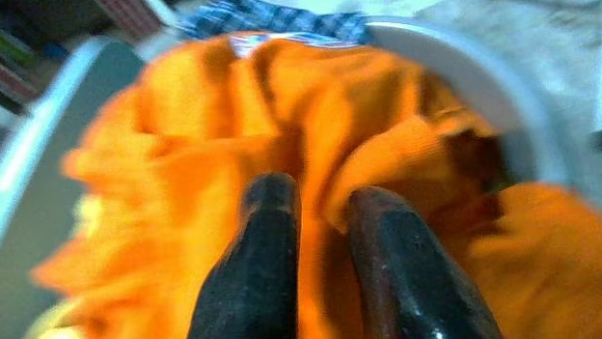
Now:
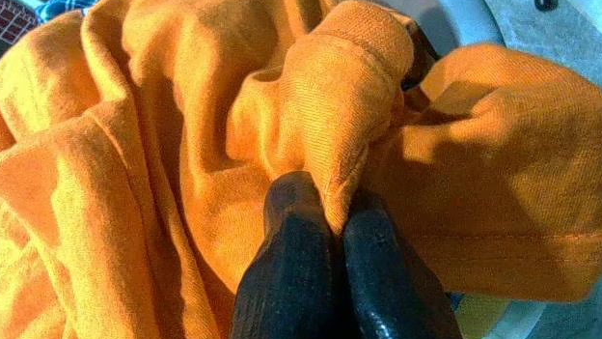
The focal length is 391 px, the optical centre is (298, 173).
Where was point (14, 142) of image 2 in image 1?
[157, 126]
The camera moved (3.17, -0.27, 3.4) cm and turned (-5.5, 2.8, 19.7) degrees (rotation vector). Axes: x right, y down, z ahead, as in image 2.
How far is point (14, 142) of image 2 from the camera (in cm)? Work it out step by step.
Match in image 1: (157, 126)
Lens distortion: small
With the camera's turn undone = (157, 126) rotated by (5.5, -2.8, -19.7) degrees = (119, 142)
Parallax in x = 119 - 14 = 105 px
Pixels from centre = 119 - 298 = -179 px
Depth = (focal length * move right - pixels from centre * move ahead) / parallax = (391 * 3.17 - (-179) * 3.4) / 105 = (1239.47 - (-608.6)) / 105 = 1848.07 / 105 = 17.6 cm
